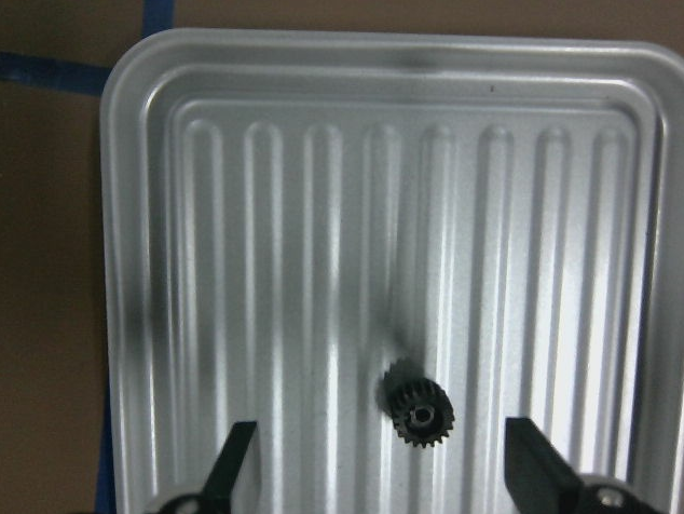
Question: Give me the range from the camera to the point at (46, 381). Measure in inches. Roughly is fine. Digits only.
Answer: 7

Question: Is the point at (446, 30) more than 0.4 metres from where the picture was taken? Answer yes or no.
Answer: No

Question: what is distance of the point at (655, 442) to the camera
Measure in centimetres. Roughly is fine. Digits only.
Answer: 19

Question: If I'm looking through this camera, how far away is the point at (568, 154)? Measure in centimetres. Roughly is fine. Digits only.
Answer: 18

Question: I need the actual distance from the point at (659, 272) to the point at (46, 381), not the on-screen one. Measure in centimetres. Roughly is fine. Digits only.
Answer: 23

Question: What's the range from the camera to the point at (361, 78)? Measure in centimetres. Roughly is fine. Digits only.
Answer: 17

